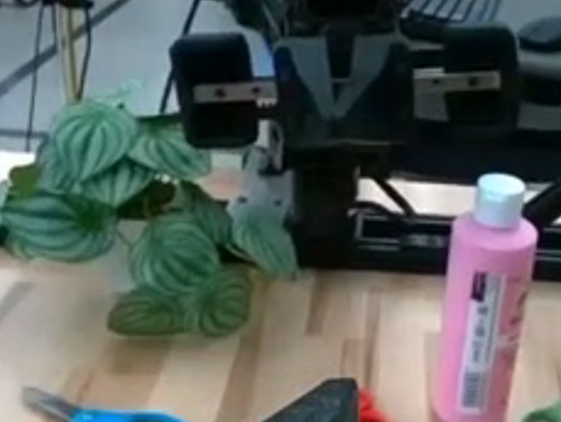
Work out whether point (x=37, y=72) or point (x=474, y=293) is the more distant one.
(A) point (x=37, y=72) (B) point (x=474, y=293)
(A) point (x=37, y=72)
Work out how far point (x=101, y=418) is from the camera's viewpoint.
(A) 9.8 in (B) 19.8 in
(B) 19.8 in
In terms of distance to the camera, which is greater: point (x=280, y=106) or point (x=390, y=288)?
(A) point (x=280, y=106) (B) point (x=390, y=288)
(B) point (x=390, y=288)
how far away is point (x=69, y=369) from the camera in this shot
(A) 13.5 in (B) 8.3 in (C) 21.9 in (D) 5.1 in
(C) 21.9 in
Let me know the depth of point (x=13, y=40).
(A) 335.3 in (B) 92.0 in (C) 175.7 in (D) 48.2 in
(C) 175.7 in
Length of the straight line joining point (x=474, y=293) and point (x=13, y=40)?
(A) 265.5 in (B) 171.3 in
(B) 171.3 in
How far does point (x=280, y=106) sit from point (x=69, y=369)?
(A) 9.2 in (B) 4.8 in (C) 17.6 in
(A) 9.2 in
